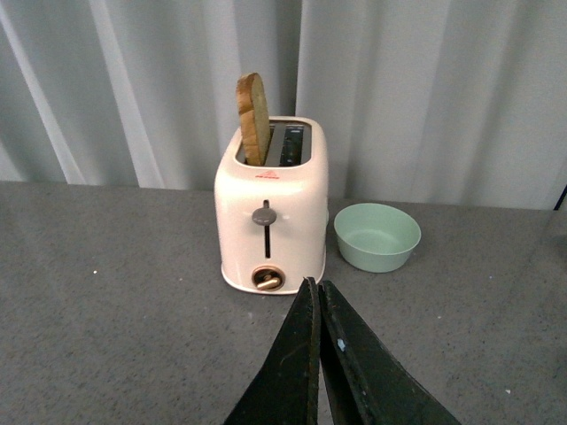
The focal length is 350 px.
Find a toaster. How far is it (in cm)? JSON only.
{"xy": [272, 212], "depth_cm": 35.1}
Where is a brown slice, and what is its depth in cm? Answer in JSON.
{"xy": [251, 97], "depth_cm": 39.1}
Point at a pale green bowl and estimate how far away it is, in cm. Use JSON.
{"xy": [378, 236], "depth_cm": 55.3}
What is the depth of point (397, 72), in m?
0.52
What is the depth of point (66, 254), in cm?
52.1
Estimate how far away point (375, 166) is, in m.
0.62
